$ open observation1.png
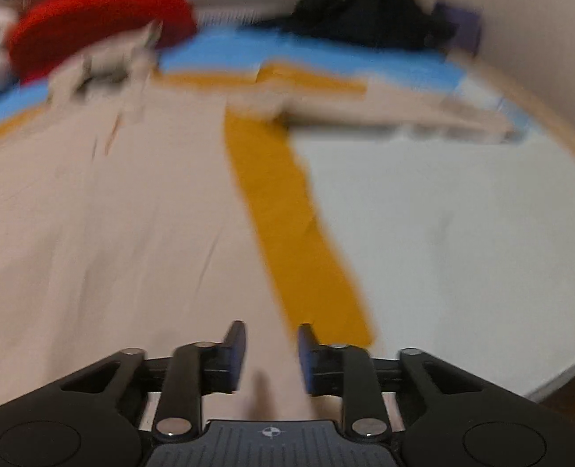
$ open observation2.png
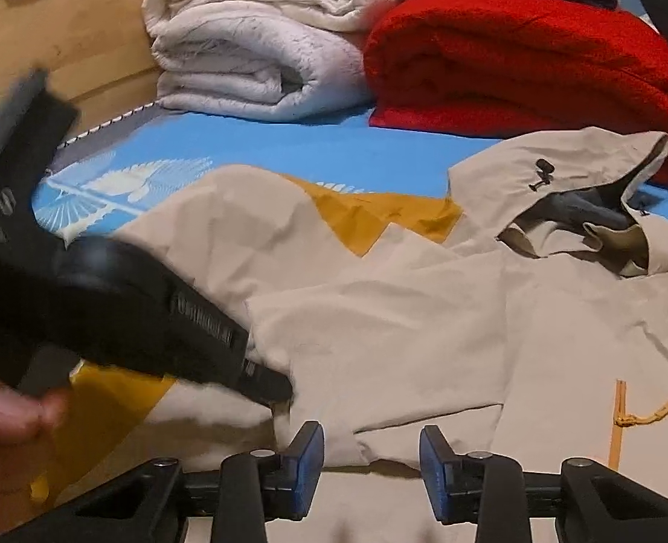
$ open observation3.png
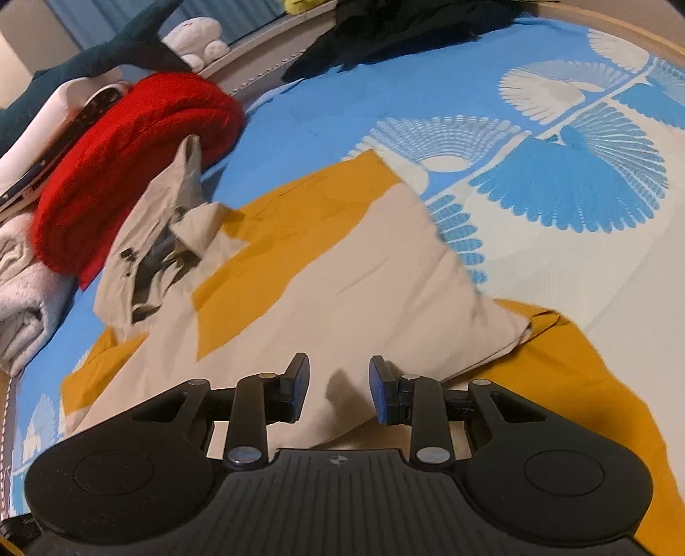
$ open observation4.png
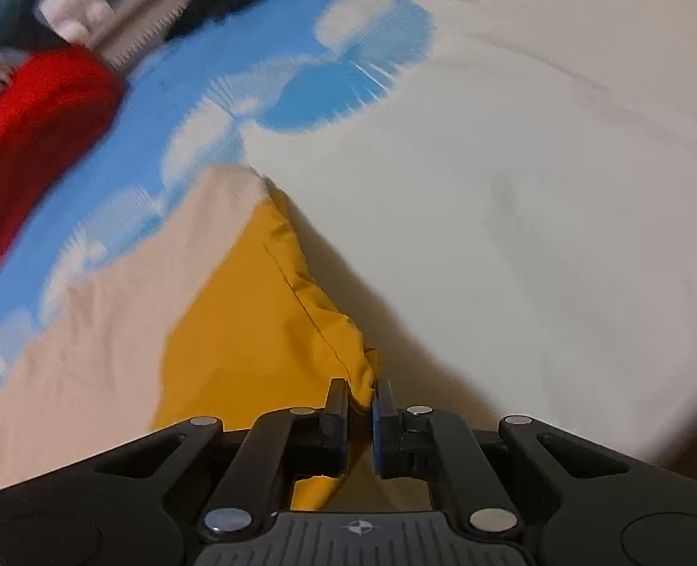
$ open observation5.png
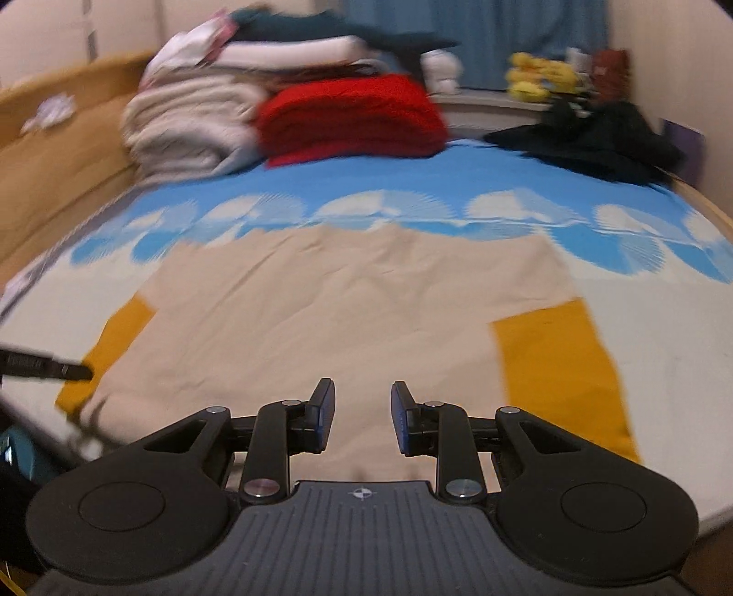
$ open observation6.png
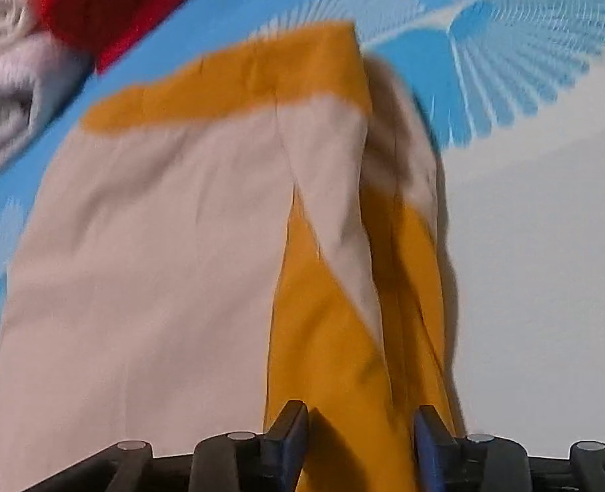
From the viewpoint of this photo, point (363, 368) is 159 mm away.
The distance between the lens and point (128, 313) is 225 mm.
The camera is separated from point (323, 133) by 227 mm.
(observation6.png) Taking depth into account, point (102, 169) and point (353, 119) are 164 mm apart.
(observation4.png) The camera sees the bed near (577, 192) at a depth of 261 mm.
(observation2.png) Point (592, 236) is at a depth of 375 mm.
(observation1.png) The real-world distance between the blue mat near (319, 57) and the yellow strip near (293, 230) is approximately 630 mm.
